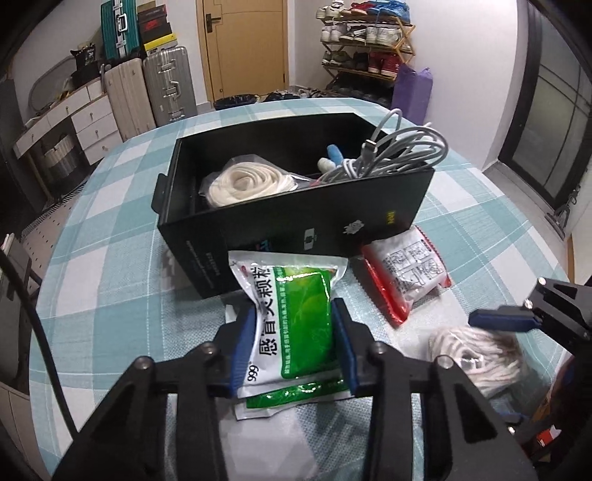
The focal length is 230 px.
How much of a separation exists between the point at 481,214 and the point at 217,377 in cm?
32.7

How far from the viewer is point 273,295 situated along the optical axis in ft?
0.384

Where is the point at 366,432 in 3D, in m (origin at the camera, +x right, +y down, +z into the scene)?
(0.043, 0.112, 0.096)

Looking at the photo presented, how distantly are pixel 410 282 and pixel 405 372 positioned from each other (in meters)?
0.089

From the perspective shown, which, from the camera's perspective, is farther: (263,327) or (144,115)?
(144,115)

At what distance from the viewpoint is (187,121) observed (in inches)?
16.70

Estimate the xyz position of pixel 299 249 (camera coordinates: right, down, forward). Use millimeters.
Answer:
(4, 3, 148)

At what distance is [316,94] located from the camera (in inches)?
65.72

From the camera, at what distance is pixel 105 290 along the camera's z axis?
0.153 m

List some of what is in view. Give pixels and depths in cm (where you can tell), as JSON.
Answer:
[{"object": "bagged cream rope coil", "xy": [246, 183]}, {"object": "black box", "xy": [296, 226], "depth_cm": 13.1}, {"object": "teal checked cloth", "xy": [122, 259], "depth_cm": 17.6}, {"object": "shoe rack", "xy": [365, 48]}]

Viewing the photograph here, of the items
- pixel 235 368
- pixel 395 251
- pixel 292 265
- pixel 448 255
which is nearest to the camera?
pixel 235 368

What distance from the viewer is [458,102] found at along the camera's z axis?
0.881 meters

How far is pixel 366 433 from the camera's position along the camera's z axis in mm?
95

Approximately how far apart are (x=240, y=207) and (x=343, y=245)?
85 mm

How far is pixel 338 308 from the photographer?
11.4 centimetres

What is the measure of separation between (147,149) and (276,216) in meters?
0.393

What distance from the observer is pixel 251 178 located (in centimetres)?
17.0

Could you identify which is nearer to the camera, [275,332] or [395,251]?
[275,332]
